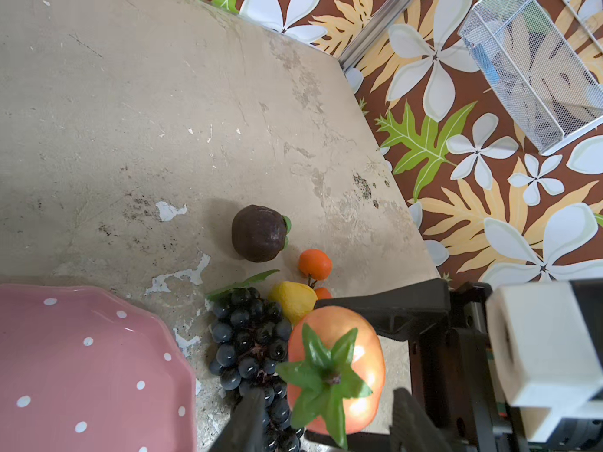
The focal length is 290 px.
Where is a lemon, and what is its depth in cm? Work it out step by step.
Pixel: (293, 299)
Edge pixels: (281, 308), (307, 285)
Size in pixels = sqrt((307 - 281)^2 + (308 - 285)^2) = 35 px
Real size: about 3.8 cm
Distance from the camera = focal length * real size / size in pixels = 290 * 3.8 / 35 = 31.5 cm
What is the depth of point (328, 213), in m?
0.48
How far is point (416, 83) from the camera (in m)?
0.72
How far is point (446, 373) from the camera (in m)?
0.17
